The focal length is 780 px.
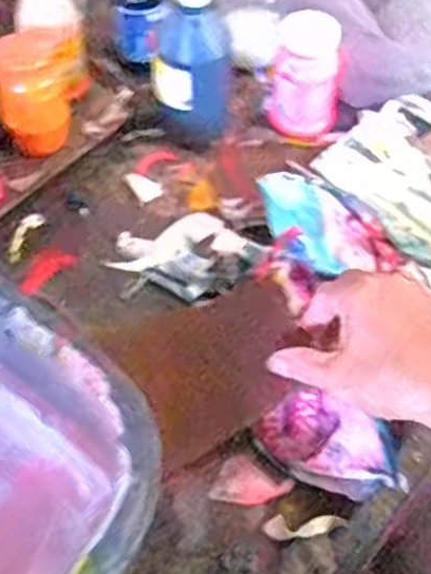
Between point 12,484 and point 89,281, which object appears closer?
point 12,484

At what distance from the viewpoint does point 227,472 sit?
1.914 ft

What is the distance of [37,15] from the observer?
709mm

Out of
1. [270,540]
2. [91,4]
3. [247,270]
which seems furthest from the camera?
[91,4]

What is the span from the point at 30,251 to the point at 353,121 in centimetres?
33.7

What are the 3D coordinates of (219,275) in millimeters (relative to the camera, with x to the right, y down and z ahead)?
(3, -10, 654)

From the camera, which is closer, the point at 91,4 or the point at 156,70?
the point at 156,70

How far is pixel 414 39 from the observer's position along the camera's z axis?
0.727m

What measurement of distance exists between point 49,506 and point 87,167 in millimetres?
325

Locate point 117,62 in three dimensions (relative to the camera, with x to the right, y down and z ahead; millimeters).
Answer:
(-107, -245, 842)

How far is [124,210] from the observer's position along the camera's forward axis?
2.360 ft

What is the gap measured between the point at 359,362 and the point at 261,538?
0.150 metres

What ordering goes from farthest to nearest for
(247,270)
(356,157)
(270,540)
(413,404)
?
(356,157), (247,270), (270,540), (413,404)

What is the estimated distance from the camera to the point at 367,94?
2.461 feet

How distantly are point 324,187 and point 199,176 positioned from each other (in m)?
0.121

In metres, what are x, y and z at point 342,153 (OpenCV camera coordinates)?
(0.120, -0.127, 0.726)

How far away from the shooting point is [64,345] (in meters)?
0.450

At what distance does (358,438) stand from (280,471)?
0.062 m

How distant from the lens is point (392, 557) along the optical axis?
559 millimetres

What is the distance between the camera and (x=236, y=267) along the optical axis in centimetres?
65.1

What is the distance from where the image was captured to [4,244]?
0.696 m

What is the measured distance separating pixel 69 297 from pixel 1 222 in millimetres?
116

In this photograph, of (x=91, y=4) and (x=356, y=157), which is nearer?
(x=356, y=157)
